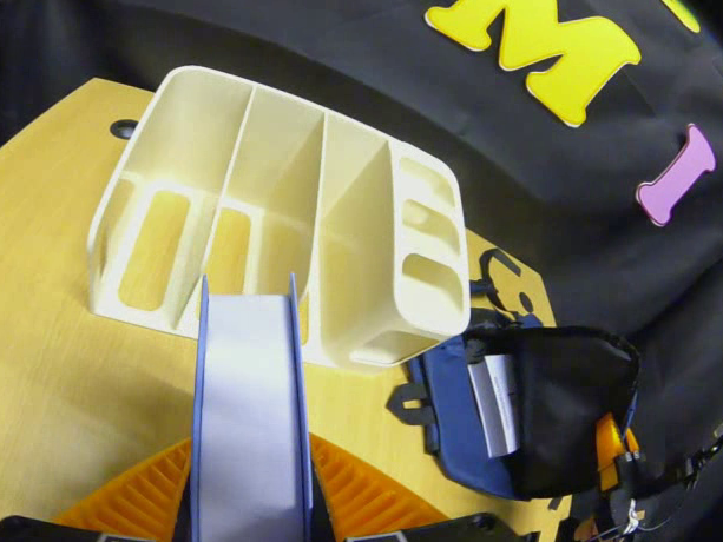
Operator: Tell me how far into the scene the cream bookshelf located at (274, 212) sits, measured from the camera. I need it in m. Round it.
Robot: around 0.48 m
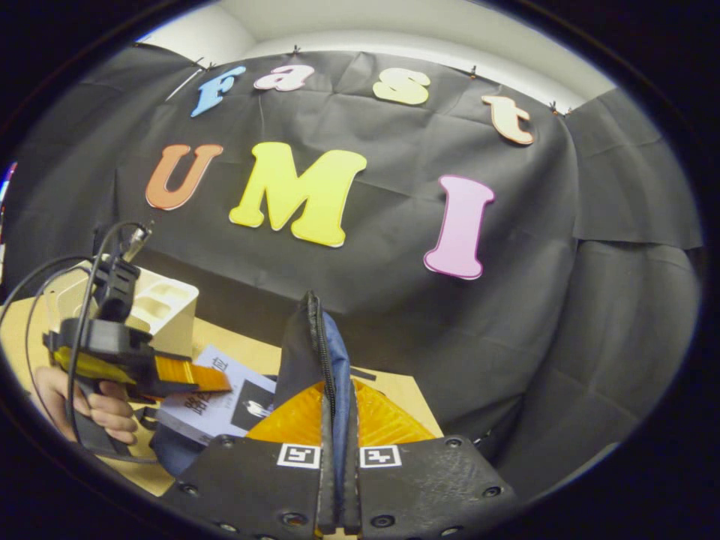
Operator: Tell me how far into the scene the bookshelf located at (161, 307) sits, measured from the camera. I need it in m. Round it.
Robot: around 0.36 m
